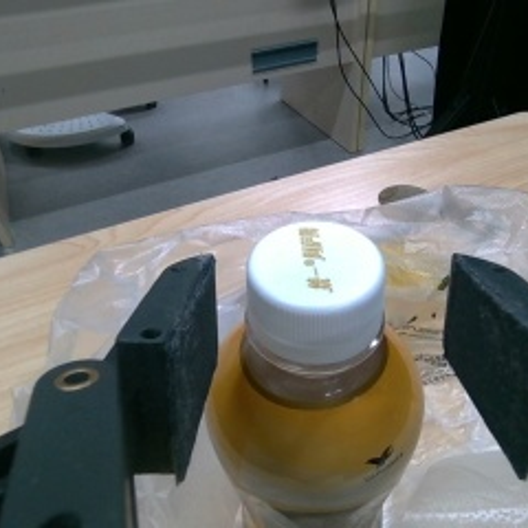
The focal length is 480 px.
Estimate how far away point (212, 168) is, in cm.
167.7
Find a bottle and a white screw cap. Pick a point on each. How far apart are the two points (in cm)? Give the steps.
Bottle: pixel (315, 403), depth: about 10.7 cm
White screw cap: pixel (315, 269), depth: about 10.0 cm
Offset in the image plane: about 3.0 cm
Depth offset = 10.7 - 10.0 = 0.7 cm
Total distance = sqrt(offset in the image plane^2 + depth offset^2) = sqrt(3.0^2 + 0.7^2) = 3.1 cm
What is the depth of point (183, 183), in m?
1.606
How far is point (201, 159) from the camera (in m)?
1.724
